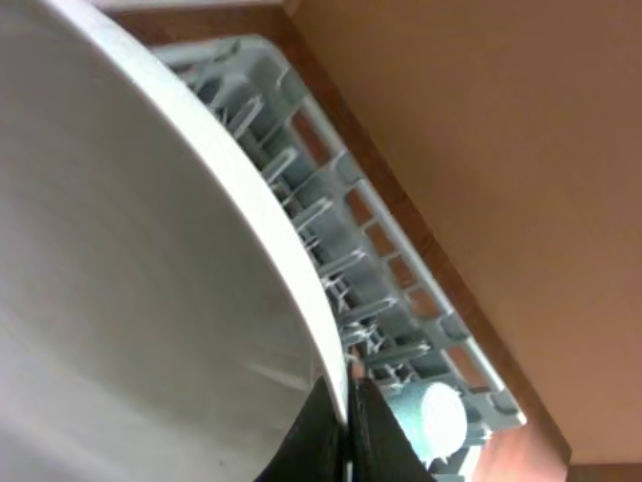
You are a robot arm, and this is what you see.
**The surface at 472,259: more than 1000 mm from the lens or not?**
No.

**camera to the surface at 506,339 distance pls
(Unit: mm) Leave out the unit.**
598

**Tell me the distance between the camera and the surface at 562,52. (Unit: mm) Leave out the unit.**
410

**Estimate depth: the surface at 242,40. (Unit: mm) Leave out the unit.**
407

**Estimate the camera's range to the surface at 329,129. (Unit: mm) Leave out the unit.**
420

